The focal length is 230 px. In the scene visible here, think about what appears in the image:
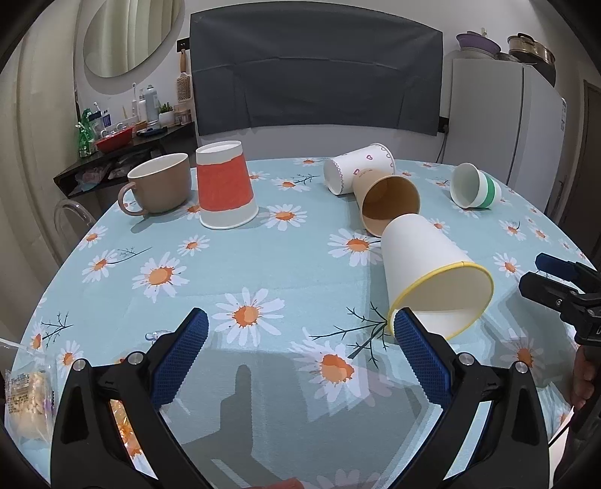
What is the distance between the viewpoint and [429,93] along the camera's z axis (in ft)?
2.70

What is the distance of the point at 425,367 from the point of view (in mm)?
71

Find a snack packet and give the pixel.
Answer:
(26, 399)

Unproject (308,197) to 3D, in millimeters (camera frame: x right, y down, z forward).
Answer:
(12, -67, 323)

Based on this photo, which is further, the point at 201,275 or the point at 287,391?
the point at 201,275

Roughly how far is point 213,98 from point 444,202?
0.94 m

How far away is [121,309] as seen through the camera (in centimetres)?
15.9

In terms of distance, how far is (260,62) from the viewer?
2.342 ft

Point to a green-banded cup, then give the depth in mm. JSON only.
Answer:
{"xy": [475, 186], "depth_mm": 292}

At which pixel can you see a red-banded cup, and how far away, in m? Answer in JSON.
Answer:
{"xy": [225, 184], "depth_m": 0.236}

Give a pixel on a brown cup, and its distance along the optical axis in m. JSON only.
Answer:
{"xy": [391, 205], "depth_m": 0.276}

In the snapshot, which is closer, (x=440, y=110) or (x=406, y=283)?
(x=406, y=283)

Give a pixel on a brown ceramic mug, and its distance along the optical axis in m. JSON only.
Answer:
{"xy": [162, 188], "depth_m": 0.266}

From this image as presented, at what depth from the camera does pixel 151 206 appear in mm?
276

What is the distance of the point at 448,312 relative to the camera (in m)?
0.14

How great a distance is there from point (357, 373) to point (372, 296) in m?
0.07

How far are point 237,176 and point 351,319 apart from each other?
0.19 m

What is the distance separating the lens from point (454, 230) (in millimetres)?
262

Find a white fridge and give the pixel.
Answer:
(500, 120)

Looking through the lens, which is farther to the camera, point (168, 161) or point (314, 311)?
point (168, 161)

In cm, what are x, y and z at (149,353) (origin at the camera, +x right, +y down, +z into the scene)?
(-5.7, 4.1, 6.7)

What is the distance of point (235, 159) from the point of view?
0.23 metres

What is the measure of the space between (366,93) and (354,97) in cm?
6.4
